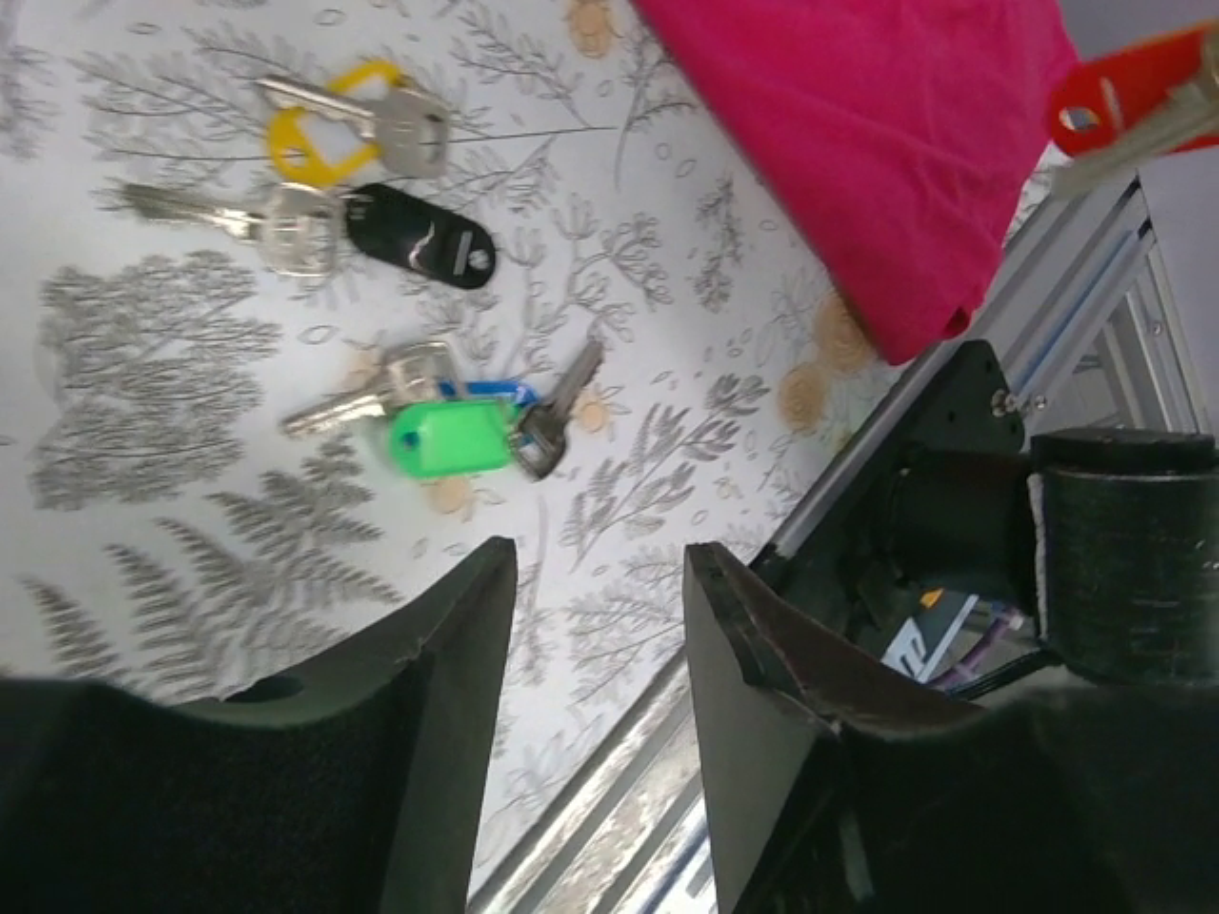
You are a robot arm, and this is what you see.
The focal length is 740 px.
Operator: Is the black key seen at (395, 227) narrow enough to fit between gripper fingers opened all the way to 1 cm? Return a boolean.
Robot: false
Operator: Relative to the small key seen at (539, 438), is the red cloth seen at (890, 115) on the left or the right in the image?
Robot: right
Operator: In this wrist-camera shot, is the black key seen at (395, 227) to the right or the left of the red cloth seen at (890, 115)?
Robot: left
